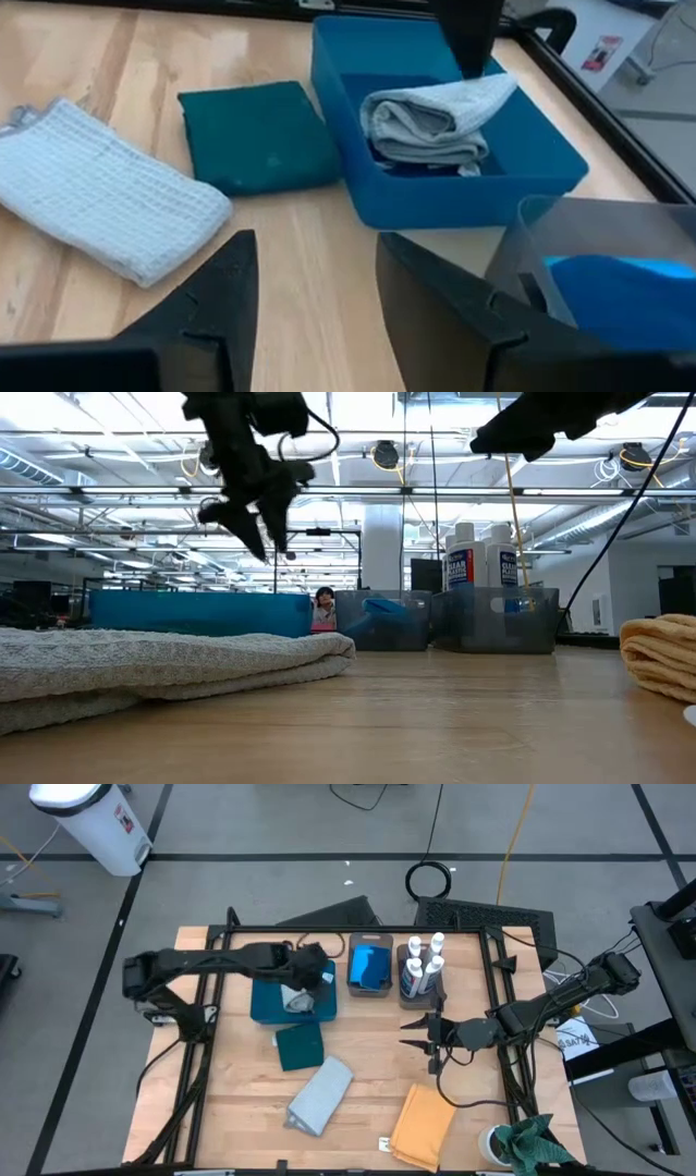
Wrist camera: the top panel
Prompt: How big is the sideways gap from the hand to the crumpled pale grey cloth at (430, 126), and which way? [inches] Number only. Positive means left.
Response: -4.9

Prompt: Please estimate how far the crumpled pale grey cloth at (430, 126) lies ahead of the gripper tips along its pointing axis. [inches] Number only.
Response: 12.1

